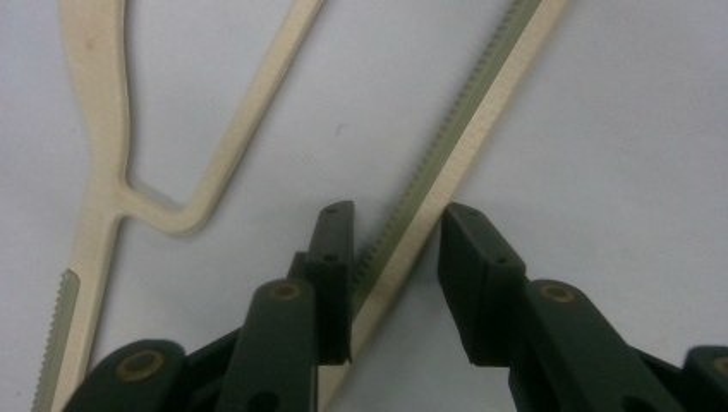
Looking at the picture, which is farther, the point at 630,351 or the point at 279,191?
the point at 279,191

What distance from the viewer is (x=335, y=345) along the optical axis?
0.07 metres

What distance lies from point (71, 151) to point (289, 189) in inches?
2.57

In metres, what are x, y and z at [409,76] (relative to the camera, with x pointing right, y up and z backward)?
(0.013, 0.036, -0.103)

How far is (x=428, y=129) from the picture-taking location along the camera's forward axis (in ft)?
0.34

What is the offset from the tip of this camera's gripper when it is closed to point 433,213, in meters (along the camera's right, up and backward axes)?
(0.008, 0.005, 0.022)

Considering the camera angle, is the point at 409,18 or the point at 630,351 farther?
the point at 409,18

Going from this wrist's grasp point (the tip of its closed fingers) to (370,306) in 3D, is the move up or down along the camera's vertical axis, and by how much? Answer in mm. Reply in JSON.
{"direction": "down", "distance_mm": 18}

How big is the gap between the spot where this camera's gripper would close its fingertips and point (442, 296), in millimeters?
28

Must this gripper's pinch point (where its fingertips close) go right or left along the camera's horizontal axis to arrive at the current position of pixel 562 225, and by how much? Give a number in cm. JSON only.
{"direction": "right", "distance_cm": 4.8}

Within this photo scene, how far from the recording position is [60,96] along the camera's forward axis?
0.10m

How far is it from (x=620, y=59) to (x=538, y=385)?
92 millimetres

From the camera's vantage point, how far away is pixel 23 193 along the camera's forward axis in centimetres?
10.8

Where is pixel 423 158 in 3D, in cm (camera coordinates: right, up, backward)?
(1.7, 1.3, -10.5)

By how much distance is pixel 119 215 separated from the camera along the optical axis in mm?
106

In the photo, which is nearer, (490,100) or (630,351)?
(630,351)

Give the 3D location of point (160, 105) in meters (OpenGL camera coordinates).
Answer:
(-0.057, 0.028, -0.104)

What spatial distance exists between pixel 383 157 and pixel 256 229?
0.04 metres

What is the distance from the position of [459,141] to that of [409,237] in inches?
1.29

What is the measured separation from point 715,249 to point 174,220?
0.15m

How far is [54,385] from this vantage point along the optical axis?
97 millimetres

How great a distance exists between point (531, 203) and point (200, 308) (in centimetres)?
10.1

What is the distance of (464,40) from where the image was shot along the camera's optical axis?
102 mm

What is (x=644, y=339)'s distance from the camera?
96 mm

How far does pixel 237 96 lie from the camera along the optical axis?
10.4cm
